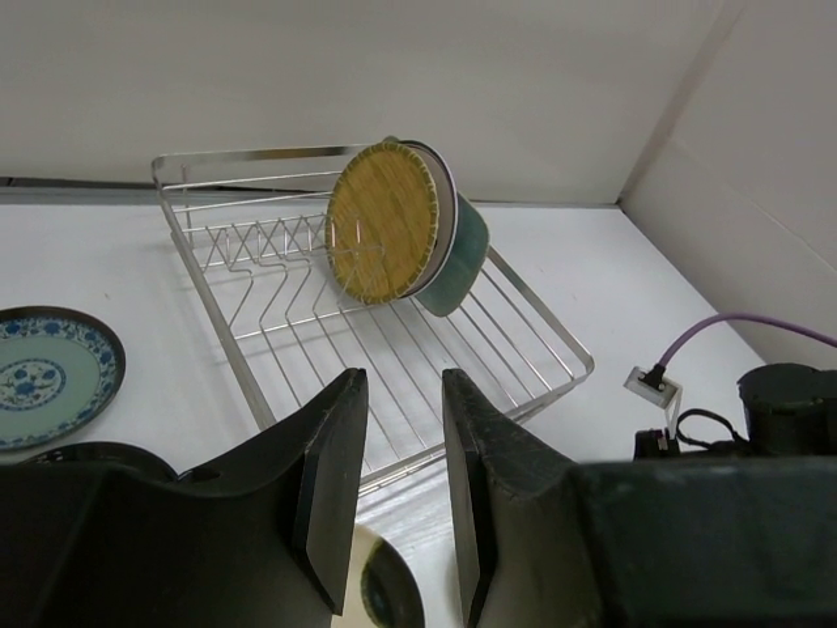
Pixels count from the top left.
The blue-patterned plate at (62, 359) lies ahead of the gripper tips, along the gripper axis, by 18 cm.
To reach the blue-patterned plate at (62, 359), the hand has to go left.
